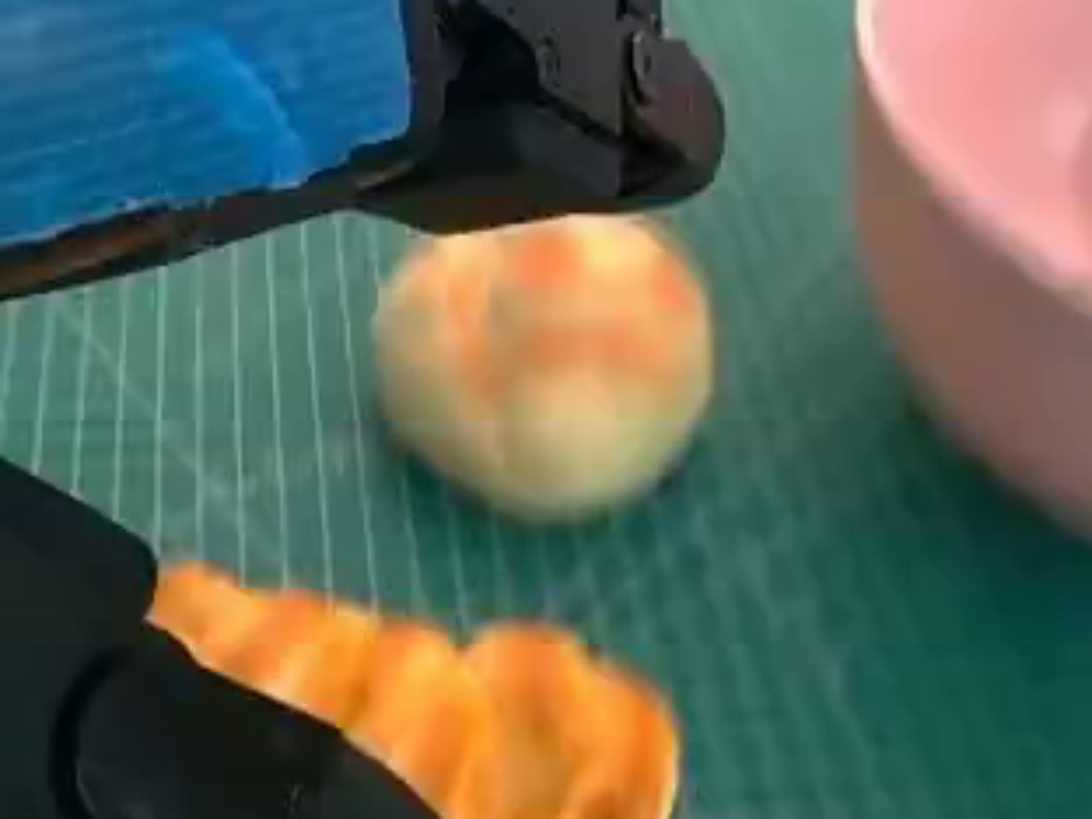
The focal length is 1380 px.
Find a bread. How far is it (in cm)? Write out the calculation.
Location: (544, 348)
Opposite edges: (379, 397), (707, 346)
Apparent span = √((707 - 379)² + (397 - 346)²) = 332 px
Physical span ≈ 7.4 cm
Distance from the camera = focal length × physical span / apparent span = 1380 × 7.4 / 332 = 30.8 cm
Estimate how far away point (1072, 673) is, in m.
0.301
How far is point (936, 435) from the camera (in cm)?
34.6
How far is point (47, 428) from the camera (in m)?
0.334
